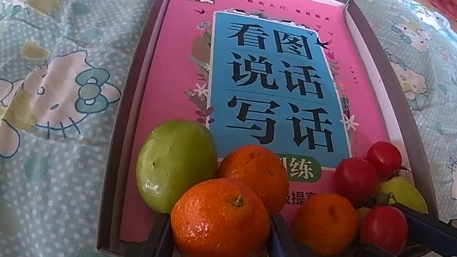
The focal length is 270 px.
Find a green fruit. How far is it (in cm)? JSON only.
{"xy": [178, 155], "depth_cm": 12.8}
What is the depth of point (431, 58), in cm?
33.6
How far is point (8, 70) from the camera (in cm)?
17.2
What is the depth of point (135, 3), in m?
0.228
